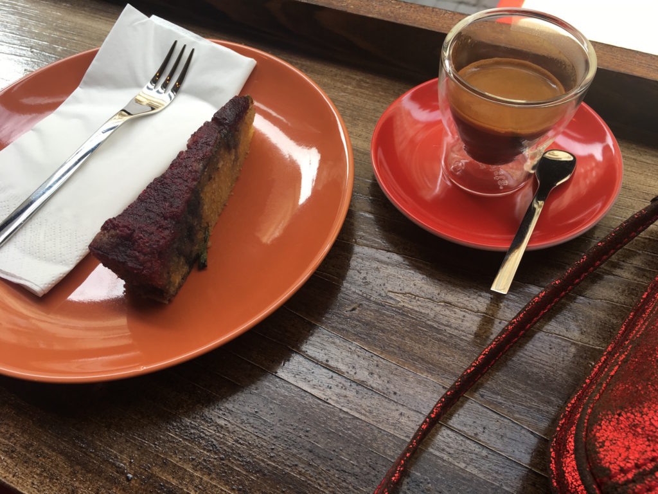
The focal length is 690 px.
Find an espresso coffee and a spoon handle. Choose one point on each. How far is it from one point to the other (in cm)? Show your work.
Espresso coffee: at (502, 118), depth ≈ 30.6 cm
Spoon handle: at (520, 242), depth ≈ 30.9 cm
Difference in the image plane ≈ 5.6 cm
Depth difference = 30.9 - 30.6 = 0.3 cm
Distance = √(difference in the image plane² + depth difference²) = √(5.6² + 0.3²) = 5.6 cm
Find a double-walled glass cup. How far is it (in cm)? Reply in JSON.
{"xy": [507, 94], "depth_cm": 32.3}
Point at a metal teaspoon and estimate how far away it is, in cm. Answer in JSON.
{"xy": [547, 181], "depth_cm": 33.2}
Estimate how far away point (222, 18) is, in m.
0.441
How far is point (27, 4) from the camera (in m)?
0.451
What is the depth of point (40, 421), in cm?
27.7
